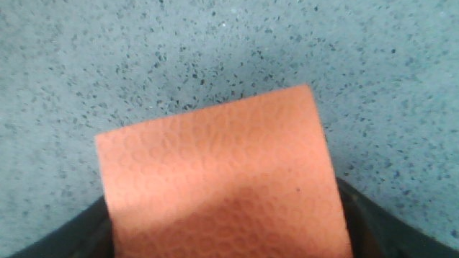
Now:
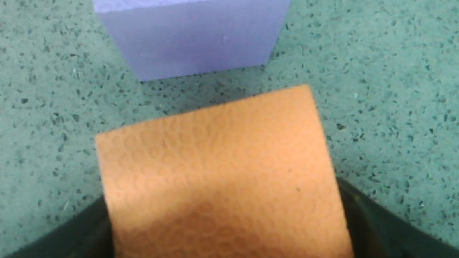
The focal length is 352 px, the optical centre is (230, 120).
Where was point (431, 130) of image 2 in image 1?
[46, 205]
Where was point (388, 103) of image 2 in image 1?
[11, 180]
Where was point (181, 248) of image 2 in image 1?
moved
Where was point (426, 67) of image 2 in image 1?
[57, 143]
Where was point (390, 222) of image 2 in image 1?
on the gripper
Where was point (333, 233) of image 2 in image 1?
moved
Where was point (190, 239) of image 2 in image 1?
moved
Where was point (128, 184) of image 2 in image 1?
moved
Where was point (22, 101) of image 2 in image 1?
out of view
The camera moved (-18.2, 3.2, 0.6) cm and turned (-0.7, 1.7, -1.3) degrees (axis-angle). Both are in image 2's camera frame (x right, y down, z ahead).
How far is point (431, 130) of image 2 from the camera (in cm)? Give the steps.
Same point in image 1: (46, 205)
Lens distortion: small
Corrected for the turn = (46, 205) rotated by (0.7, -1.7, 1.3) degrees = (31, 197)
Shift in x = 31 - 431 = -400 px
Pixels from centre = 31 - 230 = -199 px
Depth = (focal length * move right - pixels from centre * move ahead) / shift = (352 * (-18.2) - (-199) * 0.6) / (-400) = (-6406.4 - (-119.4)) / (-400) = -6287 / (-400) = 15.7 cm
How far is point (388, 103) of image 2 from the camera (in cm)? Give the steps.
Same point in image 1: (11, 180)
Lens distortion: small
Corrected for the turn = (11, 180) rotated by (0.7, -1.7, 1.3) degrees = (-5, 172)
Shift in x = -5 - 388 = -393 px
Pixels from centre = -5 - 230 = -235 px
Depth = (focal length * move right - pixels from centre * move ahead) / shift = (352 * (-18.2) - (-235) * 0.6) / (-393) = (-6406.4 - (-141)) / (-393) = -6265.4 / (-393) = 15.9 cm
